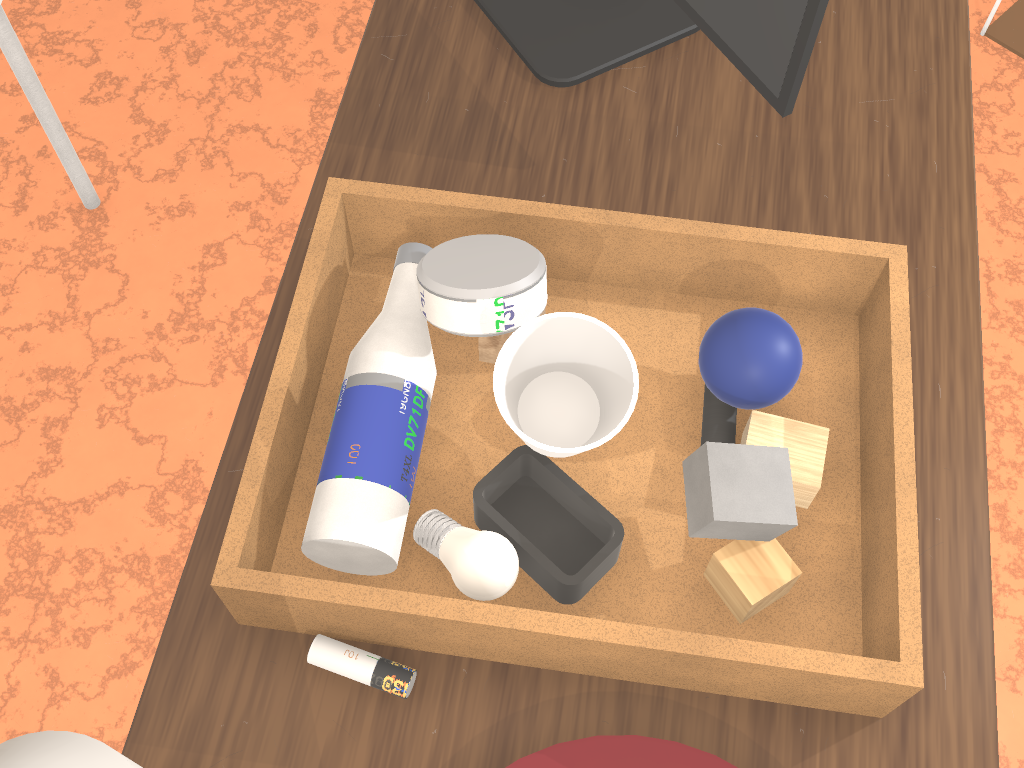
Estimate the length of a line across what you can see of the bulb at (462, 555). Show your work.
Real size ≈ 3.3 cm
Edges: (448, 570), (487, 531)
Apparent size = √((487 − 448)² + (570 − 531)²) = 55 px
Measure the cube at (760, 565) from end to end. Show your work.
Real size ≈ 4.9 cm
Edges: (720, 595), (783, 549)
Apparent size = √((783 − 720)² + (595 − 549)²) = 78 px
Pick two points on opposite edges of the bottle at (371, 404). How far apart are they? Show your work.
Real size ≈ 5.8 cm
Edges: (339, 397), (427, 418)
Apparent size = √((427 − 339)² + (418 − 397)²) = 90 px
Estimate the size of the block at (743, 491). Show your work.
Real size ≈ 6.3 cm
Edges: (685, 491), (793, 491)
Apparent size = 793 − 685 = 108 px
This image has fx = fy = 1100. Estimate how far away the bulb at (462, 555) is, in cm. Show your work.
Distance from the camera = focal length × real size ÷ apparent size = 1100 × 3.3 ÷ 55 = 66.0 cm
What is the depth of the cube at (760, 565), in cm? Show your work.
Distance from the camera = focal length × real size ÷ apparent size = 1100 × 4.9 ÷ 78 = 69.1 cm
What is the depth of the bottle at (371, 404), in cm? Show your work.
Distance from the camera = focal length × real size ÷ apparent size = 1100 × 5.8 ÷ 90 = 70.9 cm
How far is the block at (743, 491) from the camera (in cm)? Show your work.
Distance from the camera = focal length × real size ÷ apparent size = 1100 × 6.3 ÷ 108 = 64.2 cm
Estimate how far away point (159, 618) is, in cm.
153.6
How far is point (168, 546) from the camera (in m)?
1.588
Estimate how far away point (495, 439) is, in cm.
74.9
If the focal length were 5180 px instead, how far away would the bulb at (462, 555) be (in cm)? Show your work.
Distance from the camera = focal length × real size ÷ apparent size = 5180 × 3.3 ÷ 55 = 310.8 cm
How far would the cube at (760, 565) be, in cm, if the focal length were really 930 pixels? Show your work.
Distance from the camera = focal length × real size ÷ apparent size = 930 × 4.9 ÷ 78 = 58.4 cm
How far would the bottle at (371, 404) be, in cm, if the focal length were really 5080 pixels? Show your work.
Distance from the camera = focal length × real size ÷ apparent size = 5080 × 5.8 ÷ 90 = 327.4 cm
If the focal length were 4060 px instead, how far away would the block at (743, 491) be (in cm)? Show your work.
Distance from the camera = focal length × real size ÷ apparent size = 4060 × 6.3 ÷ 108 = 236.8 cm
